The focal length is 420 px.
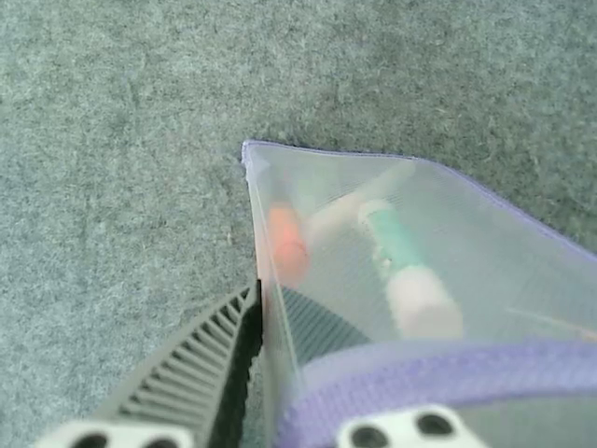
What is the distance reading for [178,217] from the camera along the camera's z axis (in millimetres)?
261

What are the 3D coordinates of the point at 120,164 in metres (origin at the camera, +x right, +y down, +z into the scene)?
(-0.106, -0.036, 0.255)

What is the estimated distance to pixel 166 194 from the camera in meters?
0.26

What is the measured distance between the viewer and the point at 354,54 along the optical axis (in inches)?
10.50

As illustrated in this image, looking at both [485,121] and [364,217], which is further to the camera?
[485,121]

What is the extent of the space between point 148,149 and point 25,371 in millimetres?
156

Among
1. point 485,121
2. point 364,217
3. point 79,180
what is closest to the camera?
point 364,217

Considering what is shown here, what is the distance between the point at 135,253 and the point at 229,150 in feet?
0.28

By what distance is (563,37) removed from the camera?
0.28m

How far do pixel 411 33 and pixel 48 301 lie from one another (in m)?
0.28

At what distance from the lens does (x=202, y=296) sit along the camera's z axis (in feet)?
0.87

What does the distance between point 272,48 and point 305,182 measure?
3.56 inches

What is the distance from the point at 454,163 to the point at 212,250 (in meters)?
0.17

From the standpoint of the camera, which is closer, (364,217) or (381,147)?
(364,217)

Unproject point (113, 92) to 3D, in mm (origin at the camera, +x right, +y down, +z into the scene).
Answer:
(-109, -79, 252)

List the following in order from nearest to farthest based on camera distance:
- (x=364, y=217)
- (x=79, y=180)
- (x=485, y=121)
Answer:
1. (x=364, y=217)
2. (x=79, y=180)
3. (x=485, y=121)

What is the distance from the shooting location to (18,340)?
0.26m

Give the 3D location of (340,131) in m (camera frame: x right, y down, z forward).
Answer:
(0.028, -0.060, 0.268)

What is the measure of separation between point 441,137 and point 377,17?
0.283ft

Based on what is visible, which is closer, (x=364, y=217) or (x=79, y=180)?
(x=364, y=217)

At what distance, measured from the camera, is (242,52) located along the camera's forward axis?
0.849 feet

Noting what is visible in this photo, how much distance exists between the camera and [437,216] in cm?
23.3

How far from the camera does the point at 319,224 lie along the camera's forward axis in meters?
0.21
